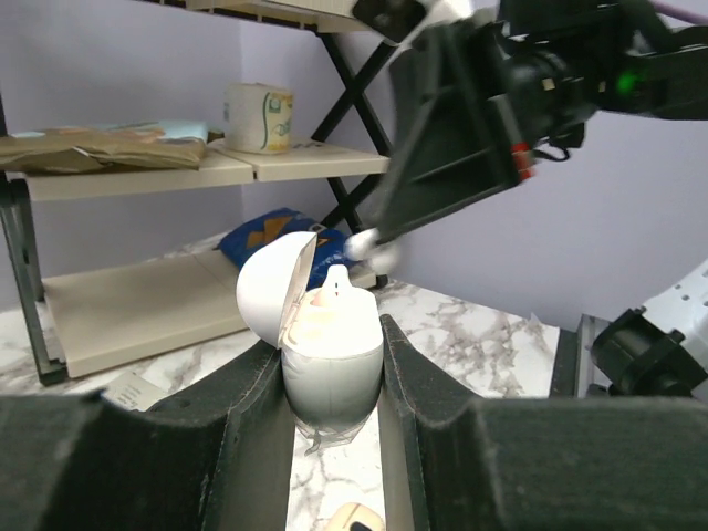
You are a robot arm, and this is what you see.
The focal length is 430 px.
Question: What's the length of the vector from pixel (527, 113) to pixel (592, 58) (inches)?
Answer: 3.8 in

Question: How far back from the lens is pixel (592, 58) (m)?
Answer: It's about 0.288 m away.

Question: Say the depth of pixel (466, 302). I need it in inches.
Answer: 30.2 in or so.

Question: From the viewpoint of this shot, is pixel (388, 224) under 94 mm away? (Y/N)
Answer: N

